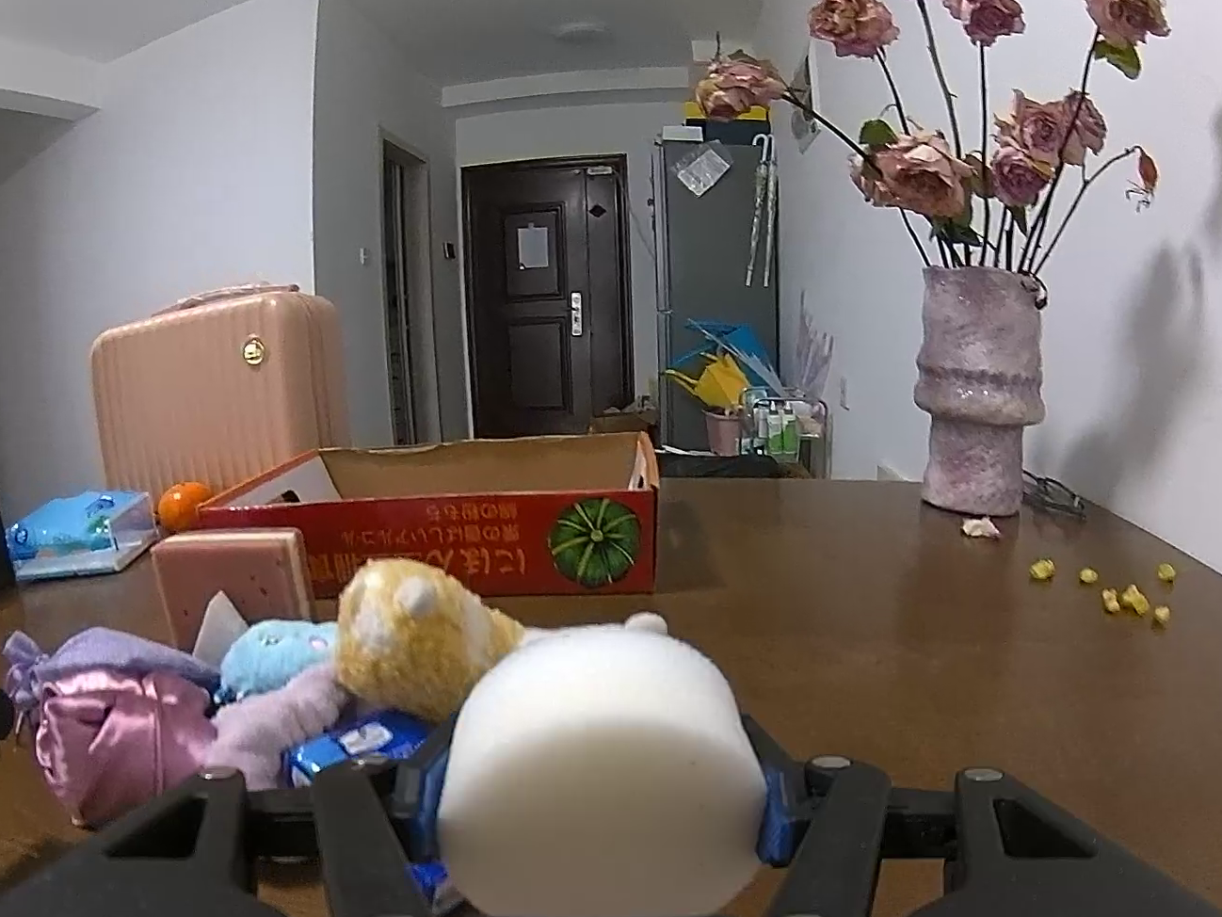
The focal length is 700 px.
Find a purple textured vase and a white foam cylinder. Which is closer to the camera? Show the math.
Purple textured vase: at (978, 358), depth: about 55.1 cm
White foam cylinder: at (602, 787), depth: about 9.6 cm
Compare the depths: 9.6 < 55.1
Closer: white foam cylinder
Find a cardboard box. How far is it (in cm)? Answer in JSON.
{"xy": [529, 515], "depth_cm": 43.1}
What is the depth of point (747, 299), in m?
2.926
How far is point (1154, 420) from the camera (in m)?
0.539
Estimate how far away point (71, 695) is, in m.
0.193
